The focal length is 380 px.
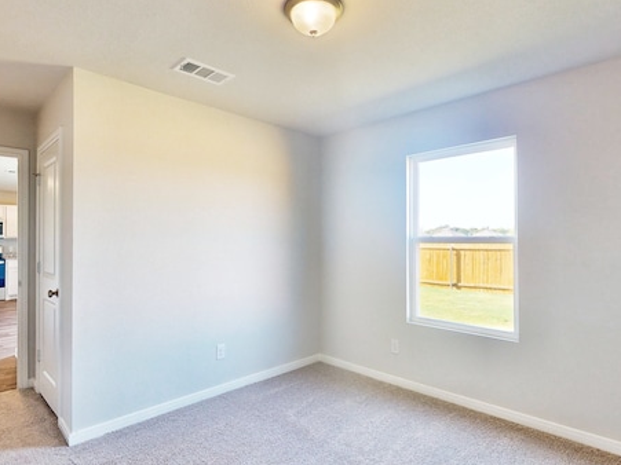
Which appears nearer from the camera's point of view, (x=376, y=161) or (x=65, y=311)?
(x=65, y=311)

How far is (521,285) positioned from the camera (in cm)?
283

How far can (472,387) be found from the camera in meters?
3.07

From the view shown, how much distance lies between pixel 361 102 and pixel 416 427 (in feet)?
8.37

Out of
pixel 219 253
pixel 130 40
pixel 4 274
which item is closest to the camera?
pixel 130 40

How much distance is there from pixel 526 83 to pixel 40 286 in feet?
13.8

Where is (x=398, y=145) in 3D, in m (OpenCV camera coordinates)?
(0.81, -0.81, 3.57)

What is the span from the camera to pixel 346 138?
403cm

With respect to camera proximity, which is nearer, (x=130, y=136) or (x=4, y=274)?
(x=130, y=136)

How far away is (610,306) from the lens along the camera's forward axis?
2.47m

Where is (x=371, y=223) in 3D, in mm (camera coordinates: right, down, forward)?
(592, -89, 3786)

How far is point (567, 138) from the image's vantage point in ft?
8.65

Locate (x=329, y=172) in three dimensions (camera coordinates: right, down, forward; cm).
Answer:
(21, -66, 420)

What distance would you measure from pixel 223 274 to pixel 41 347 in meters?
1.63

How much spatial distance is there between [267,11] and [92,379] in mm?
2553

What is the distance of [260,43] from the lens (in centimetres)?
225

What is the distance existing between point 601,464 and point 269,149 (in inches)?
134

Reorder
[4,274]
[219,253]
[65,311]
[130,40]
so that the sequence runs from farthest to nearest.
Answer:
[4,274] → [219,253] → [65,311] → [130,40]

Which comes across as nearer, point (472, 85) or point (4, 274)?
point (472, 85)

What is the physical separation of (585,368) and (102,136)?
3.61m

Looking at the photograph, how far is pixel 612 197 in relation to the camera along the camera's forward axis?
97.3 inches

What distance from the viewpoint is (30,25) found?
201 centimetres

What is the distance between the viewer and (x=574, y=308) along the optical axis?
2603mm
